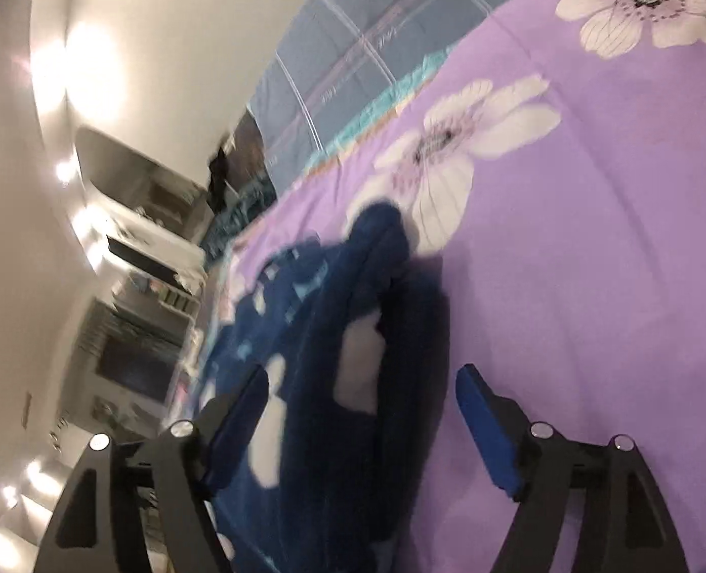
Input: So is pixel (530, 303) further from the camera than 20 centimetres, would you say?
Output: No
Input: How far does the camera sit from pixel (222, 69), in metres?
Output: 1.038
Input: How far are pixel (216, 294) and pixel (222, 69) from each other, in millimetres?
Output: 998
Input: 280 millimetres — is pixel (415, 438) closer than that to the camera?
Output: Yes
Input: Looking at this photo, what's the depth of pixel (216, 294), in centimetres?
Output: 94.2
